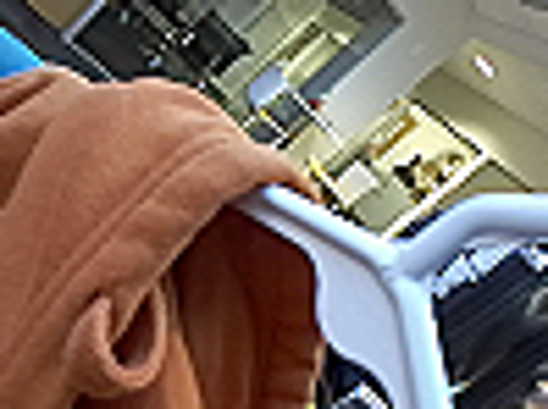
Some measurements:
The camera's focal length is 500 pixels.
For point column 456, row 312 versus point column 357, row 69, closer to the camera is point column 456, row 312.
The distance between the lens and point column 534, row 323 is 1.23 m.
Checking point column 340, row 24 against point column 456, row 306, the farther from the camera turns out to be point column 340, row 24.
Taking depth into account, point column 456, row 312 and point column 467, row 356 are 0.15 m apart.
